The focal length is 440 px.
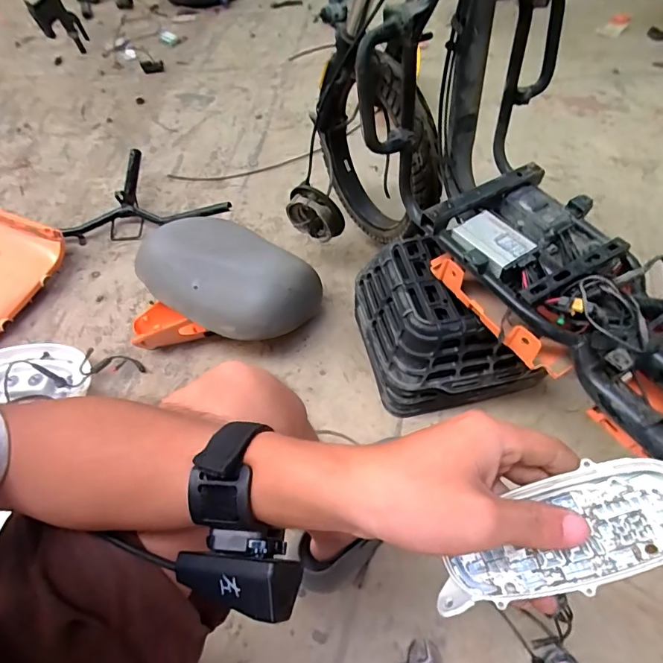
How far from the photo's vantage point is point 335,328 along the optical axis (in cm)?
90.1

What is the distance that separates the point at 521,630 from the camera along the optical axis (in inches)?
23.81

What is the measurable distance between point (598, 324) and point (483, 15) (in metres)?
0.403

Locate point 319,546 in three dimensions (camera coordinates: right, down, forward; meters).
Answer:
(-0.017, 0.312, 0.637)

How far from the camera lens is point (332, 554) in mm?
633

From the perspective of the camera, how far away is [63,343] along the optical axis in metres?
0.867

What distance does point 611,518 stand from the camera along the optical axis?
217mm

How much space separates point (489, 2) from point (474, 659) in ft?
2.774

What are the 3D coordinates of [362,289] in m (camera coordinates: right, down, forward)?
(0.055, -0.075, 0.785)

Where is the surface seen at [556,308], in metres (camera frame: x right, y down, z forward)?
(0.290, -0.030, 0.564)

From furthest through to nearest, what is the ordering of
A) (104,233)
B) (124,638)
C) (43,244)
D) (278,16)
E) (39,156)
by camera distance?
(278,16) → (39,156) → (104,233) → (43,244) → (124,638)

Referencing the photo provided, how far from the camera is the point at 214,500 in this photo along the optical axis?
0.232 meters

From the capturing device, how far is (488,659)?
59.0cm

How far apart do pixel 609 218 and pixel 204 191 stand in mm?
989

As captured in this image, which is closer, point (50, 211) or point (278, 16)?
point (50, 211)

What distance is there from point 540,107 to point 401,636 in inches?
55.49

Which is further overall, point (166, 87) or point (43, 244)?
point (166, 87)

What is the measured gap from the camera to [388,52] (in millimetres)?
734

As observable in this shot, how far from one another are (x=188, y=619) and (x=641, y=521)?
0.323 metres

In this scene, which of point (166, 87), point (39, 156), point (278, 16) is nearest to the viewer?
point (39, 156)

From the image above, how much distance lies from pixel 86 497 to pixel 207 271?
1.833 ft

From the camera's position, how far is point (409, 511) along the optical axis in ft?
0.662

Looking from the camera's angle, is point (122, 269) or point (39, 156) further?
point (39, 156)
